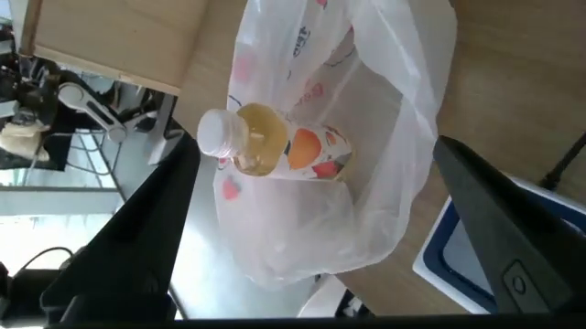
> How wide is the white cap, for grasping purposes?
0.04 m
